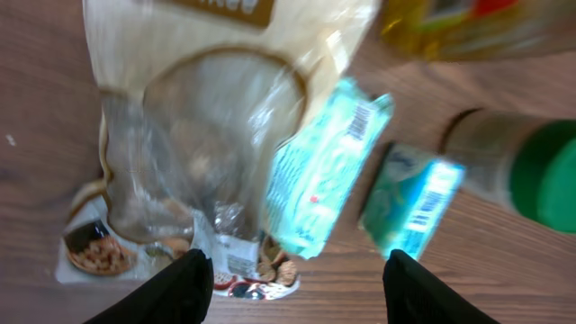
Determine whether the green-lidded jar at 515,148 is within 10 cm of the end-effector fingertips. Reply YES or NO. NO
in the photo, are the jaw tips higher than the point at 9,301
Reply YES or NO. YES
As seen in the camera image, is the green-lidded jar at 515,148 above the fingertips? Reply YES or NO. YES
